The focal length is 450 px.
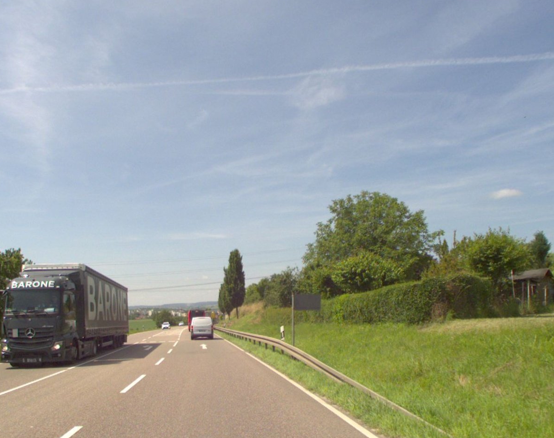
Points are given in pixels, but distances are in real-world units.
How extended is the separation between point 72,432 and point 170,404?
237cm

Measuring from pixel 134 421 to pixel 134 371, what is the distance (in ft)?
24.5

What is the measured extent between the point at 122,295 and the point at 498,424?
87.3 ft

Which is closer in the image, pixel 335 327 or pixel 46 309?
pixel 46 309

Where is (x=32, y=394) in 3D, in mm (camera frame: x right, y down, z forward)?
(-5306, 3656, 8634)

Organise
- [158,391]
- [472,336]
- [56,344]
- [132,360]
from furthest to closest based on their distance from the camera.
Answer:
[132,360] > [56,344] > [472,336] > [158,391]

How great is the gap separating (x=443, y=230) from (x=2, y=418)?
43.6 meters

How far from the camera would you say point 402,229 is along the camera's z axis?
4240 centimetres

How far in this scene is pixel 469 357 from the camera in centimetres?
914

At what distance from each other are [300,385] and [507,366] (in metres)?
4.00

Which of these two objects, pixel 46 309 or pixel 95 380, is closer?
pixel 95 380

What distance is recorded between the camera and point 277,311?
43005mm

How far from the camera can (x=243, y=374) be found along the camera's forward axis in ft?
39.2

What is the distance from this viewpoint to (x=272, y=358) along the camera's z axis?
1531 cm

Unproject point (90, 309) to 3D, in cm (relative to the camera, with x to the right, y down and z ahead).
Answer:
(-831, 385, 1885)

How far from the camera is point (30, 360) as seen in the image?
15.1m

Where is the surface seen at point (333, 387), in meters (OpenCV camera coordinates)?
(1.07, 3.14, 8.34)

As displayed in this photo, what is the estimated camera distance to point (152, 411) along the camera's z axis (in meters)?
6.99

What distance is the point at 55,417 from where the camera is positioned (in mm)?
6479

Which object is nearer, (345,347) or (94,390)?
(94,390)

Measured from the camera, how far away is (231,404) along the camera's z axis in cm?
760

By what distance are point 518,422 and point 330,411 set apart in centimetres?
255

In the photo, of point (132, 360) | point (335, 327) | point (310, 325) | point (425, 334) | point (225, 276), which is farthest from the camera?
point (225, 276)
